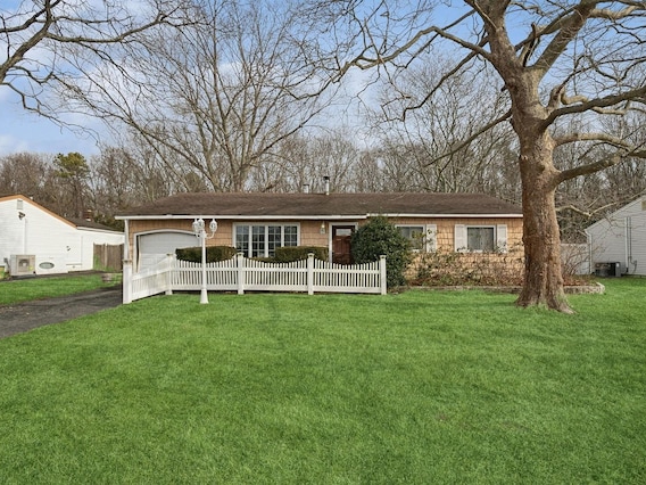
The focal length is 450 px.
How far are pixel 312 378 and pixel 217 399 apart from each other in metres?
1.12

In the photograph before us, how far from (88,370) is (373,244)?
373 inches

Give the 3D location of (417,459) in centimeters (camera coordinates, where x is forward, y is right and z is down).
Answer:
(351, 74, 168)

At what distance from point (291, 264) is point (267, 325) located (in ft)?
17.1

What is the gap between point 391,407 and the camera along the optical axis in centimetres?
448

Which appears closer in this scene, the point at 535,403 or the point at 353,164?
the point at 535,403

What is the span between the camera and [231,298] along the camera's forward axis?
39.4 ft

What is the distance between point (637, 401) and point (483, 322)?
378 centimetres

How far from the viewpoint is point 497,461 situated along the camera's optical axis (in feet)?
11.4

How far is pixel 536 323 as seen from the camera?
8336mm

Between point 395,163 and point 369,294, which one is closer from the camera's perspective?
point 369,294

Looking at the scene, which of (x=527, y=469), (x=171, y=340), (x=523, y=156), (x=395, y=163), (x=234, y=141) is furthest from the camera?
(x=395, y=163)

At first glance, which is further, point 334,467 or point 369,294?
point 369,294

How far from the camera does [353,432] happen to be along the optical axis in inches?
156

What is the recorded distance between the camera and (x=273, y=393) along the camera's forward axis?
4832 millimetres

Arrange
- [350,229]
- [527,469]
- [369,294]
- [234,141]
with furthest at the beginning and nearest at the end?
[234,141], [350,229], [369,294], [527,469]

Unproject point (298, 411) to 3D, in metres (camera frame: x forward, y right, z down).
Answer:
(4.36, -0.23, 1.62)

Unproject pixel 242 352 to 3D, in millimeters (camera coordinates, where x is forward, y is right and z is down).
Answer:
(6309, -1108, 1519)

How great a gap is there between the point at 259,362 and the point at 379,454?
2606 millimetres

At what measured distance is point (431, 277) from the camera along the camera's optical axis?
15.0 meters

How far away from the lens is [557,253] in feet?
32.5

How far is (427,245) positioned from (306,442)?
44.1 ft

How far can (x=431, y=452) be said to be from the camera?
11.8 ft
